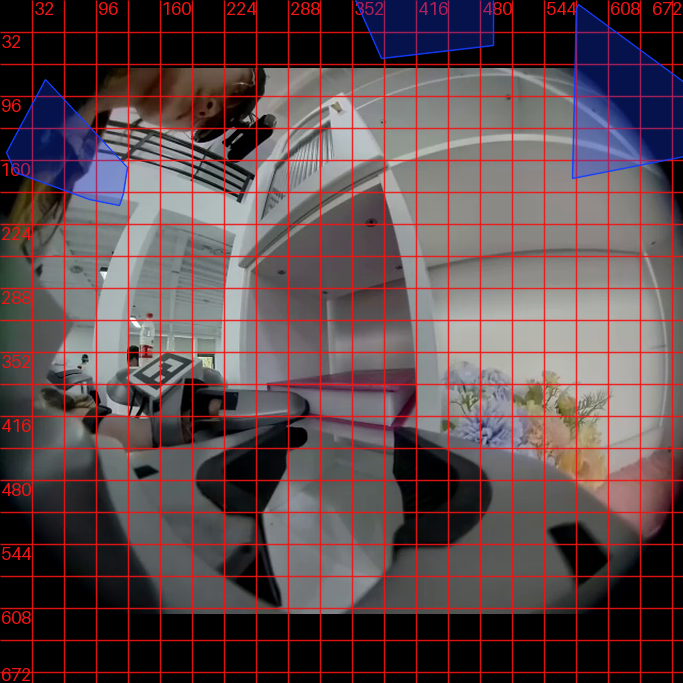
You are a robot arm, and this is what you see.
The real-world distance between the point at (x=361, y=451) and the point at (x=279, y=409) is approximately 34cm.
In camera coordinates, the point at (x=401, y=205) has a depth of 11cm.
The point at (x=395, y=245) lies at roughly 22cm from the camera.
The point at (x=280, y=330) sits 31cm from the camera.
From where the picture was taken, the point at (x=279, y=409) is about 13cm away.
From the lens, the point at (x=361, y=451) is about 37cm away.
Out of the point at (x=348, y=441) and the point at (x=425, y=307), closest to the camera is the point at (x=425, y=307).
